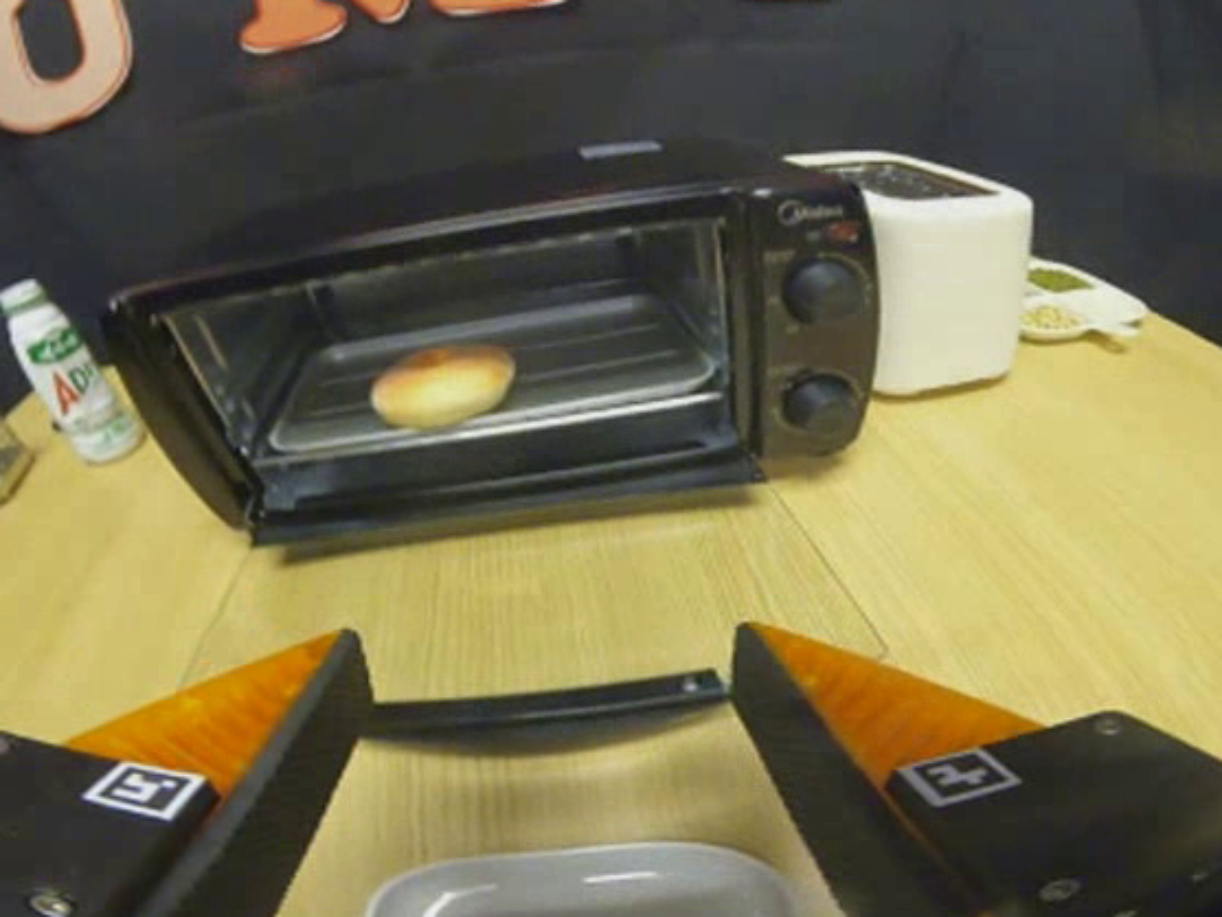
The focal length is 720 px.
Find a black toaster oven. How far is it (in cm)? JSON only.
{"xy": [727, 391], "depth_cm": 34.1}
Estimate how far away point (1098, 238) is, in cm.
81.0
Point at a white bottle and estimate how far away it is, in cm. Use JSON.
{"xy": [73, 385], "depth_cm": 48.2}
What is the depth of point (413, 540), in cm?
37.4
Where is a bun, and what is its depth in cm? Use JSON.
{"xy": [444, 385], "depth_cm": 34.1}
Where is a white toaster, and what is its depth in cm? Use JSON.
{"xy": [951, 220], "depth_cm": 34.6}
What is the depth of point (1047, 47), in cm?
65.6
